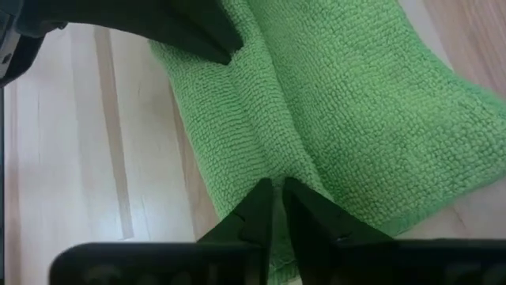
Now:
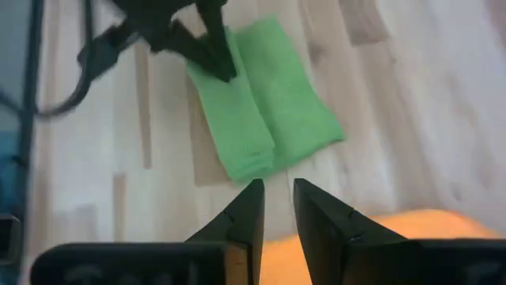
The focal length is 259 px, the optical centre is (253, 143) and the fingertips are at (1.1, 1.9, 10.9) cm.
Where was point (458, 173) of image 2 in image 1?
out of view
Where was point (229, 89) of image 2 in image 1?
[227, 74]
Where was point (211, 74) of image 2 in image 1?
[192, 56]
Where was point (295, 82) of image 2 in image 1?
[373, 32]
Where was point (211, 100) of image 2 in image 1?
[194, 101]
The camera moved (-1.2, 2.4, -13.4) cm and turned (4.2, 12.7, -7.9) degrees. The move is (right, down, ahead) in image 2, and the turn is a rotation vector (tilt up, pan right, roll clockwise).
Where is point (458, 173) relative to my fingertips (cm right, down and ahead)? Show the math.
In image 1: out of view, so can't triangulate
Estimated depth ≈ 21.6 cm
Right of the camera ≈ 17.4 cm
Down from the camera ≈ 2.6 cm
From the fingertips = (right, down, depth) − fingertips = (17.4, 2.6, 21.6) − (1.1, 1.9, 10.9) = (16.3, 0.7, 10.7) cm
Is that point where the fingertips would close? no
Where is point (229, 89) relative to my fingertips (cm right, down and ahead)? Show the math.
In image 1: (227, 74)
Lens distortion: small
Corrected for the turn = (227, 74) rotated by (-4.2, -12.7, 7.9) degrees = (177, 84)
Parallax in x = 177 − 229 = -52 px
Pixels from centre = 177 − 253 = -76 px
Depth = (focal length × move right − pixels from centre × move ahead) ÷ parallax = (259 × (-1.2) − (-76) × (-13.4)) ÷ (-52) = (-310.8 − 1018.4) ÷ (-52) = -1329.2 ÷ (-52) = 25.6 cm
Right of the camera = (x − centre x) × depth ÷ focal length = (229 − 253) × 25.6 ÷ 259 = -2.4 cm
Down from the camera = (y − centre y) × depth ÷ focal length = (89 − 143) × 25.6 ÷ 259 = -5.3 cm
From the fingertips = (right, down, depth) − fingertips = (-2.4, -5.3, 25.6) − (1.1, 1.9, 10.9) = (-3.5, -7.2, 14.7) cm
Is that point where the fingertips would close? no
